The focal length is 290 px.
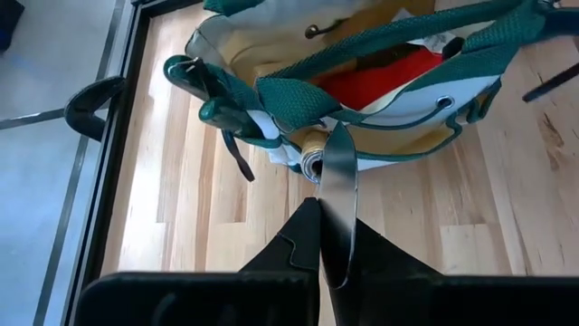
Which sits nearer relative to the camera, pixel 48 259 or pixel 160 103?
pixel 160 103

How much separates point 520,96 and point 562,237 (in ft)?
0.397

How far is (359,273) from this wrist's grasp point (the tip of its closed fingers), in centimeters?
4.9

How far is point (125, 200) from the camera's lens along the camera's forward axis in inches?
14.04

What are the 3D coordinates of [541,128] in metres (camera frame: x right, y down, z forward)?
(0.209, -0.031, 0.242)

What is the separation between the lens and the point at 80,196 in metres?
1.570

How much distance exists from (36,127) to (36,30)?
101.2cm

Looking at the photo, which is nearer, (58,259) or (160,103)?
(160,103)

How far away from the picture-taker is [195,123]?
1.188 ft

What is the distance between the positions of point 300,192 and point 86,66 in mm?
2284

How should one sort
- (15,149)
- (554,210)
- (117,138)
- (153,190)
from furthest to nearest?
(15,149) → (117,138) → (153,190) → (554,210)

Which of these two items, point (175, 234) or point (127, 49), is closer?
point (175, 234)

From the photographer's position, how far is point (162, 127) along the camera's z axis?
37.7 centimetres

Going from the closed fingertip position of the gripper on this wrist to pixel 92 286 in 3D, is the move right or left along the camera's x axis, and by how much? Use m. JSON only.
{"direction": "left", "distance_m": 0.034}

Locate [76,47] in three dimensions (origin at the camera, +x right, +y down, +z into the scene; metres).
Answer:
(-1.539, -0.845, 2.076)

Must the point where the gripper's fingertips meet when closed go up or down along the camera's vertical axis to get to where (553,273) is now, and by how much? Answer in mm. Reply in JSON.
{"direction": "down", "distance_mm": 58}

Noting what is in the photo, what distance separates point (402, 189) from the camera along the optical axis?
10.33 inches

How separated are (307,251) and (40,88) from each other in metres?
2.717

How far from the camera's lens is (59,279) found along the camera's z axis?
1.431 m

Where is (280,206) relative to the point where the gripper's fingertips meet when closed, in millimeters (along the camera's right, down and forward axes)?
(-21, 21, 183)

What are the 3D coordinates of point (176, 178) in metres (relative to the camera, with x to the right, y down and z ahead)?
(-0.134, 0.016, 0.343)

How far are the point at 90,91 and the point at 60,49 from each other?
2.391 m

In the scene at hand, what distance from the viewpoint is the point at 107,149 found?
378mm

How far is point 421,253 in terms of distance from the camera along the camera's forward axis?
0.791ft

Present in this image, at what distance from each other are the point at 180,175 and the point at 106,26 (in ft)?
7.522

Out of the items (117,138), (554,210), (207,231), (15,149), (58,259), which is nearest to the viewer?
(554,210)

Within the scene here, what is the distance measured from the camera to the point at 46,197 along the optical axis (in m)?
1.658
